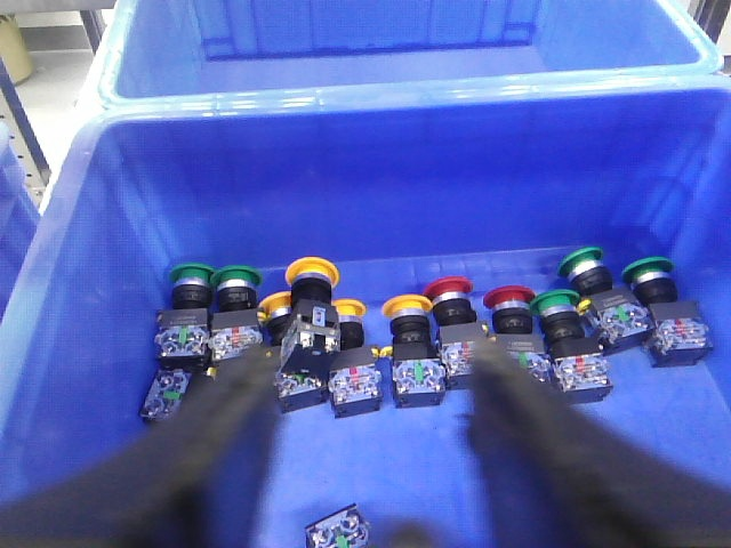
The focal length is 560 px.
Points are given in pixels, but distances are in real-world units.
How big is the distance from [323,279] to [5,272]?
0.191m

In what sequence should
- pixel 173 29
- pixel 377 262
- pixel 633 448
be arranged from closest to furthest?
pixel 633 448 < pixel 377 262 < pixel 173 29

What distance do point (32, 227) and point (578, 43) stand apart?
509mm

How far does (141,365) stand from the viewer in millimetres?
372

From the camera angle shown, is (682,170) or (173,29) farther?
(173,29)

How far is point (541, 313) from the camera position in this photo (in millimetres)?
415

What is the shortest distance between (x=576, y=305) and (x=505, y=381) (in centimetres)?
35.4

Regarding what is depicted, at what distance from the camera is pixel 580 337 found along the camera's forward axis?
40.0cm

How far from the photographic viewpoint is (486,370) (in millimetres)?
100

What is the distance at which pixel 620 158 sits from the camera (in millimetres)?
408

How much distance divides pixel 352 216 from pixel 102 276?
0.588ft

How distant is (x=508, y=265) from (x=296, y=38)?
1.264 ft

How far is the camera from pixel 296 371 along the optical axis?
1.218 ft

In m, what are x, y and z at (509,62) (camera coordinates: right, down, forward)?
(0.170, -0.221, 0.666)

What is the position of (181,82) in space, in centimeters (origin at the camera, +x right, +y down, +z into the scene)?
(-17.8, -15.9, 54.1)

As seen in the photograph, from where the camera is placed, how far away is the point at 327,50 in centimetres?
67.9

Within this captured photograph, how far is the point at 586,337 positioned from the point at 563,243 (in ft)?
0.347

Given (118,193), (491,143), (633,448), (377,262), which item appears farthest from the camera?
(377,262)

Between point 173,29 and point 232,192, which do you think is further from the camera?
point 173,29

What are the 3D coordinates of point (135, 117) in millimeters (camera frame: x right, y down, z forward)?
(-140, -80, 343)

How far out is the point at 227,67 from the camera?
0.663 meters

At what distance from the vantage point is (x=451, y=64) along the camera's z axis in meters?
0.664

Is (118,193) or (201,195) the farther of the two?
(201,195)
